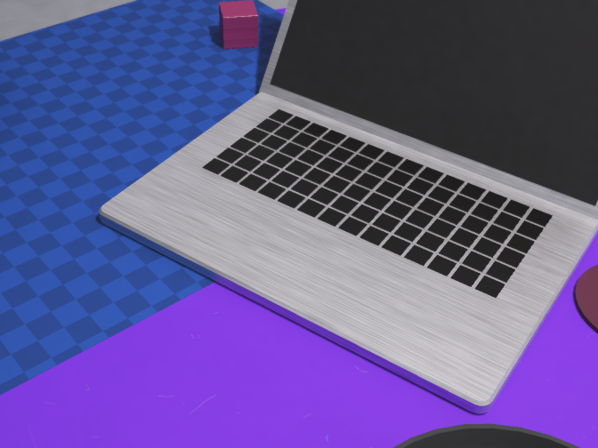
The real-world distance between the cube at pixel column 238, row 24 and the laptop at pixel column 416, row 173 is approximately 28.2 cm.
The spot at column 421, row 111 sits 71.3 cm from the camera.
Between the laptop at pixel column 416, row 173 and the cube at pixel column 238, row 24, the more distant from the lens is the cube.
